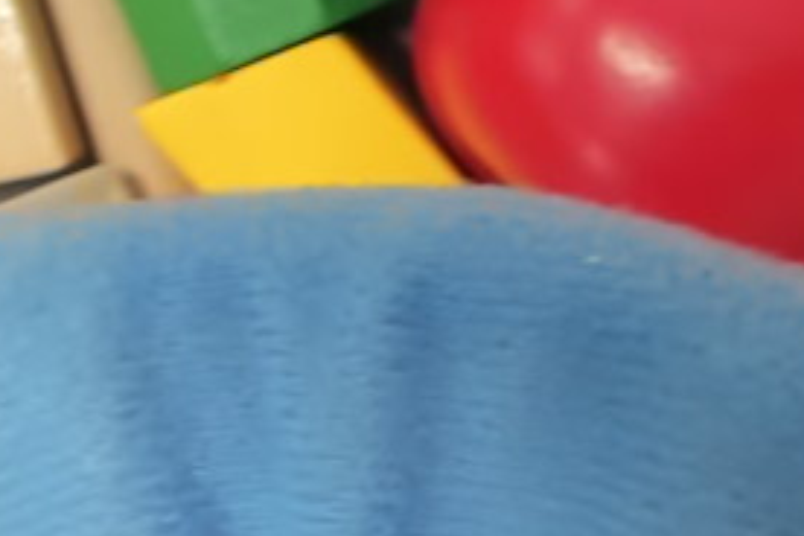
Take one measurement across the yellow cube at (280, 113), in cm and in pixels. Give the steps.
Actual size ≈ 3.6 cm
Edges: (141, 117), (406, 110)
Size in pixels = √((406 − 141)² + (117 − 110)²) = 265 px
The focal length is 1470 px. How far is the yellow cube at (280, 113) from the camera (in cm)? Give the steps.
Distance from the camera = focal length × actual size / size in pixels = 1470 × 3.6 / 265 = 20.0 cm
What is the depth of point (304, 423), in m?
0.082
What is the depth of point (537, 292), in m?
0.079
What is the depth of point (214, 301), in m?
0.081
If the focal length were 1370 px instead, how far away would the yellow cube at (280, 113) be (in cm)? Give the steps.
Distance from the camera = focal length × actual size / size in pixels = 1370 × 3.6 / 265 = 18.6 cm
